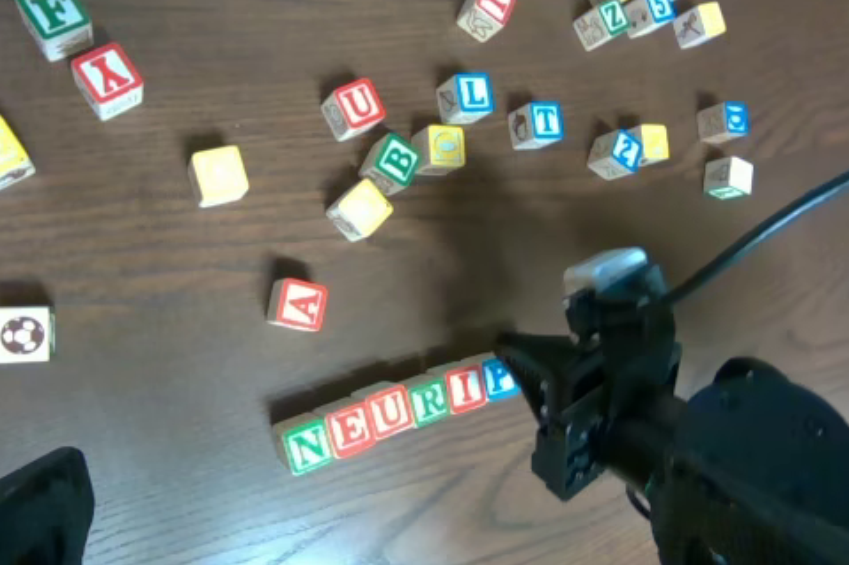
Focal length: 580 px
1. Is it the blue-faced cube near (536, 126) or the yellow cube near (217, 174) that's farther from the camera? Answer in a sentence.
Comparing the blue-faced cube near (536, 126) with the yellow cube near (217, 174), the object at greater depth is the blue-faced cube.
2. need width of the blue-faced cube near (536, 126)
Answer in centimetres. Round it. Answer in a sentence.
The blue-faced cube near (536, 126) is roughly 4 cm across.
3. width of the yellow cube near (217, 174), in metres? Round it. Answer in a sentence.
The true width of the yellow cube near (217, 174) is 0.03 m.
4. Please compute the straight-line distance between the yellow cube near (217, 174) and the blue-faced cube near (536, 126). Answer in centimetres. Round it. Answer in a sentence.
Taking depth into account, the yellow cube near (217, 174) and the blue-faced cube near (536, 126) are 26 cm apart.
